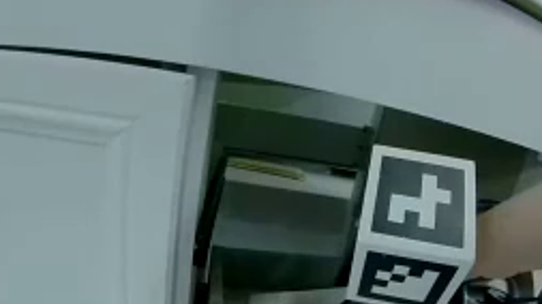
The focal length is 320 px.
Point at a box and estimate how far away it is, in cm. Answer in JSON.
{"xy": [414, 240], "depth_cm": 15.6}
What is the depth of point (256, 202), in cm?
67.7
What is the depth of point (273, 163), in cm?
79.0
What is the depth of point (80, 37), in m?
0.145
